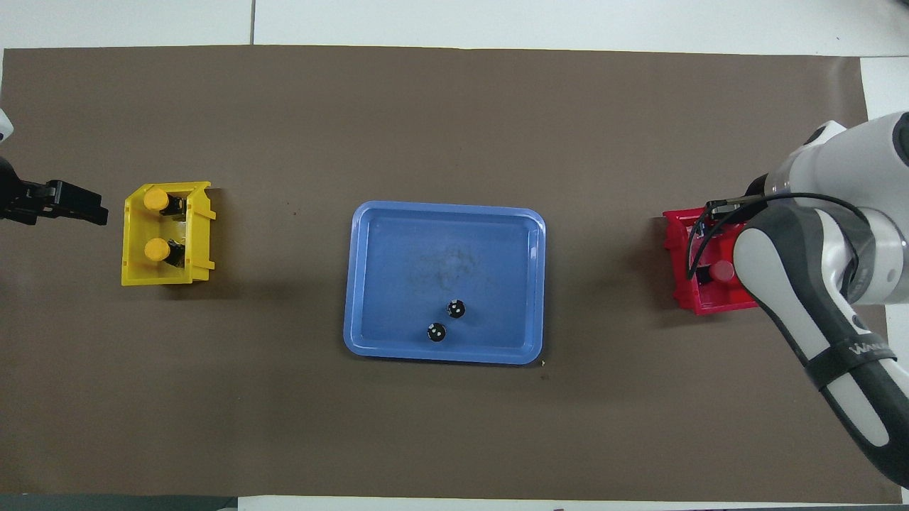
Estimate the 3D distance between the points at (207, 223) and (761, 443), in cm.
100.8
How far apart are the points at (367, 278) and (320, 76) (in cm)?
38.2
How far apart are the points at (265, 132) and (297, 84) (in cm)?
10.7
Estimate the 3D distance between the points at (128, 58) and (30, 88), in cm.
18.6
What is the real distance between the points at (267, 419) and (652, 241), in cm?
73.1
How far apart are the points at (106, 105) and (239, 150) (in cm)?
26.3
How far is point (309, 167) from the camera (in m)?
0.878
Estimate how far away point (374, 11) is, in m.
0.914
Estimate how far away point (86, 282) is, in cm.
85.2
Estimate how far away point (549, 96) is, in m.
0.890
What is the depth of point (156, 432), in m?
0.814
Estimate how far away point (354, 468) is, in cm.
81.6
